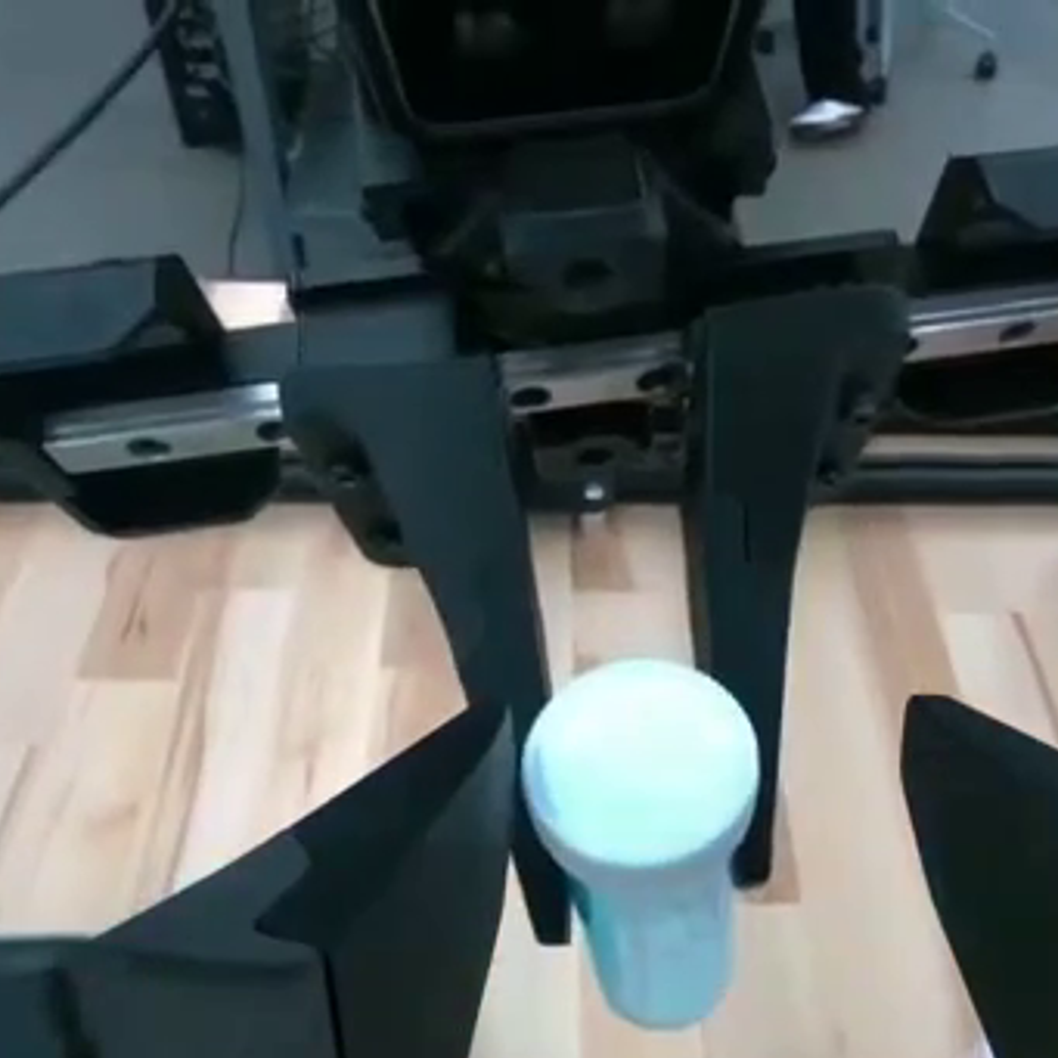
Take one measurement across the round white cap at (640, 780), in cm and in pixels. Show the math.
True span ≈ 2.3 cm
Endpoints: (640, 662), (640, 867)
Span in the image = 867 − 662 = 205 px
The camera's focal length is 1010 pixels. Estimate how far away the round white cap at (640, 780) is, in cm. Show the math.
Depth = focal length × true span ÷ span in the image = 1010 × 2.3 ÷ 205 = 11.3 cm
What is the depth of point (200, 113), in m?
2.281
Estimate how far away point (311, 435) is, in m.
0.140
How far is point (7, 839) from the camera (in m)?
0.391
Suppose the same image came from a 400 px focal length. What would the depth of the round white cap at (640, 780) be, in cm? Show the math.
Depth = focal length × true span ÷ span in the image = 400 × 2.3 ÷ 205 = 4.5 cm
